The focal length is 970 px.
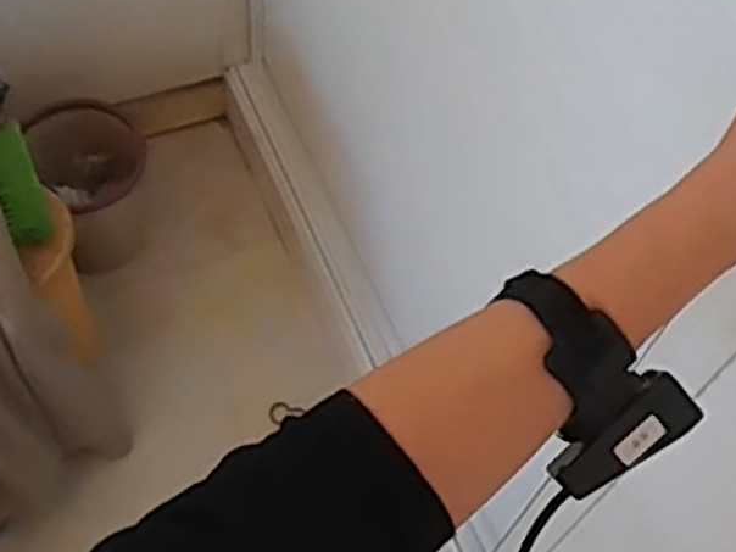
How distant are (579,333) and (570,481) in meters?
0.076

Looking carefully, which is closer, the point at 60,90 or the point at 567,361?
the point at 567,361

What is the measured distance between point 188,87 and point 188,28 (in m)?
0.113

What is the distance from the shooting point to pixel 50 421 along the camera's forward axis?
124.9 cm

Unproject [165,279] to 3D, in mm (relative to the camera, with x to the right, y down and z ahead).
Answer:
(-355, 7, 1674)

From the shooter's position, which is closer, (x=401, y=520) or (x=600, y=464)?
(x=401, y=520)

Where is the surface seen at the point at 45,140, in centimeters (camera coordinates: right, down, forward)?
(-55.9, -23.4, 165.9)

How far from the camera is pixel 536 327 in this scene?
0.411 m

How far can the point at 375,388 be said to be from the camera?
0.395 m

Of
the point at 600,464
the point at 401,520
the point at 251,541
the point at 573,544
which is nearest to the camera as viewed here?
the point at 251,541

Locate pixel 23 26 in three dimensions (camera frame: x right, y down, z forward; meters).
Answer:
(-0.598, -0.433, 1.668)

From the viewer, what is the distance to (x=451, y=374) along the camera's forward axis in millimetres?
394

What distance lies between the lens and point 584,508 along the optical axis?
957mm

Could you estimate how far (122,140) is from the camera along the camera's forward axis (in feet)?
5.624

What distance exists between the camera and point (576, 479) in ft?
1.447

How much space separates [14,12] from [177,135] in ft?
1.250

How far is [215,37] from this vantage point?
70.33 inches

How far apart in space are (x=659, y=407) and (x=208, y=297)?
4.197 feet

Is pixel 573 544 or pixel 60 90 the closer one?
pixel 573 544

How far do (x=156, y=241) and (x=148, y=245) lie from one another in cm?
2.4

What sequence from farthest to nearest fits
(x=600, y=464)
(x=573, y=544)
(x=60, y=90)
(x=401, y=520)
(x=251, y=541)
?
(x=60, y=90)
(x=573, y=544)
(x=600, y=464)
(x=401, y=520)
(x=251, y=541)

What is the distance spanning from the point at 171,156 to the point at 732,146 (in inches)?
62.31

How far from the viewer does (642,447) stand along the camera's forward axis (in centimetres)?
43.6
